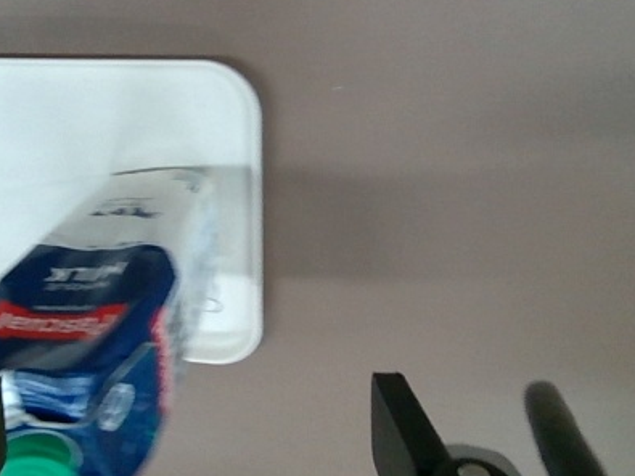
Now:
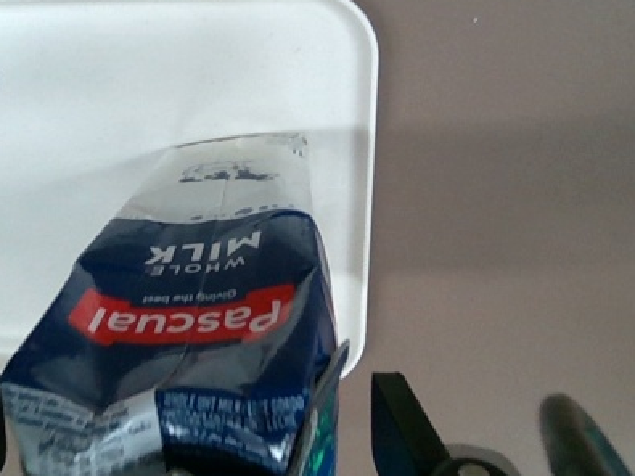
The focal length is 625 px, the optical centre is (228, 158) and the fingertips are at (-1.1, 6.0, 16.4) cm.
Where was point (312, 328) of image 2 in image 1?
[122, 335]
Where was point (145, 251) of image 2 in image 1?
[47, 271]
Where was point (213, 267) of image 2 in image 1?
[87, 286]
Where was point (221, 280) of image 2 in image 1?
[88, 296]
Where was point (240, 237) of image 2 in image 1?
[106, 265]
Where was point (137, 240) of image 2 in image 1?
[46, 262]
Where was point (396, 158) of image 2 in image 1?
[282, 189]
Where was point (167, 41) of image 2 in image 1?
[103, 95]
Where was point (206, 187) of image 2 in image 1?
[107, 221]
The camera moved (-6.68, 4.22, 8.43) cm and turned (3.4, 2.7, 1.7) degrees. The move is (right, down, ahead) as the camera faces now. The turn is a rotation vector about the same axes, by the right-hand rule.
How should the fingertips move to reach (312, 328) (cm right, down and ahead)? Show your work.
In image 1: (122, 335)
Lens distortion: small
With the camera's turn undone = (122, 335) rotated by (-3.4, -2.7, -1.7) degrees = (95, 381)
Disparity in x = 95 - 312 = -217 px
Pixels from centre = 95 - 228 = -133 px
Depth = (focal length * move right - pixels from centre * move ahead) / disparity = (625 * (-6.68) - (-133) * 8.43) / (-217) = (-4175 - (-1121.19)) / (-217) = -3053.81 / (-217) = 14.1 cm
Right of the camera = (x - centre x) * depth / focal length = (312 - 228) * 14.1 / 625 = 1.9 cm
Down from the camera = (y - centre y) * depth / focal length = (328 - 158) * 14.1 / 625 = 3.8 cm
From the fingertips = (right, down, depth) - fingertips = (1.9, 3.8, 14.1) - (-1.1, 6.0, 16.4) = (3.0, -2.2, -2.3) cm
Between the fingers? no
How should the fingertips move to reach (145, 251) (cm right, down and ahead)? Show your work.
In image 1: (47, 271)
Lens distortion: small
With the camera's turn undone = (47, 271) rotated by (-3.4, -2.7, -1.7) degrees = (16, 318)
Disparity in x = 16 - 145 = -129 px
Pixels from centre = 16 - 228 = -212 px
Depth = (focal length * move right - pixels from centre * move ahead) / disparity = (625 * (-6.68) - (-212) * 8.43) / (-129) = (-4175 - (-1787.16)) / (-129) = -2387.84 / (-129) = 18.5 cm
Right of the camera = (x - centre x) * depth / focal length = (145 - 228) * 18.5 / 625 = -2.5 cm
Down from the camera = (y - centre y) * depth / focal length = (251 - 158) * 18.5 / 625 = 2.8 cm
From the fingertips = (right, down, depth) - fingertips = (-2.5, 2.8, 18.5) - (-1.1, 6.0, 16.4) = (-1.4, -3.2, 2.1) cm
Between the fingers? no
